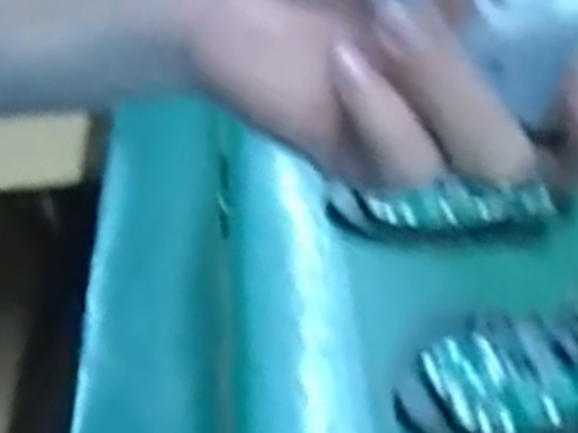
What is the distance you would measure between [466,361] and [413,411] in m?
0.029

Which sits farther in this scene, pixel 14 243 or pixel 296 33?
pixel 14 243

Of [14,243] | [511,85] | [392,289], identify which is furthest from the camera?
[14,243]

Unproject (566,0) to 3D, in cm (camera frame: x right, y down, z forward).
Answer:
(7.1, -5.5, 27.8)

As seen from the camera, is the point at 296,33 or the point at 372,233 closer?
the point at 296,33

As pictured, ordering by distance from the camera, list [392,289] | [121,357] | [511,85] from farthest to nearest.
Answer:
[392,289], [121,357], [511,85]

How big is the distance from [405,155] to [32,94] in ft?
0.414

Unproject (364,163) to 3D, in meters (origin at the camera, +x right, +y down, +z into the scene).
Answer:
(0.019, -0.014, 0.280)

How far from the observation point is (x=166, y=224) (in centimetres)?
46.4

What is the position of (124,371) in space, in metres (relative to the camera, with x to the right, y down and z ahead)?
(-0.058, 0.055, 0.394)

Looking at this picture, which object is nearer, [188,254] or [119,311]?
[119,311]

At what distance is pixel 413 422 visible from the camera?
0.397m

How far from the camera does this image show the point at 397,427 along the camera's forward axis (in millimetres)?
399

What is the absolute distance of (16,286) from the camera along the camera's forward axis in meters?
1.064

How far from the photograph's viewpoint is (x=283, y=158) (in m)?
0.495

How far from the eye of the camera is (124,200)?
0.461 metres

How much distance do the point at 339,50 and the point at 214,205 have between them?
0.232m

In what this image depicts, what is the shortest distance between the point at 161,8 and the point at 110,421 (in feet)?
0.496

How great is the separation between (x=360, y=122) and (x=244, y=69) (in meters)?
0.035

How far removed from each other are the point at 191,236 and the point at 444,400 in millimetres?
134

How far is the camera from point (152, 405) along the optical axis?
15.21 inches

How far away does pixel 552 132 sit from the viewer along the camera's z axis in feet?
0.890

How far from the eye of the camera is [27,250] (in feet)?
3.435
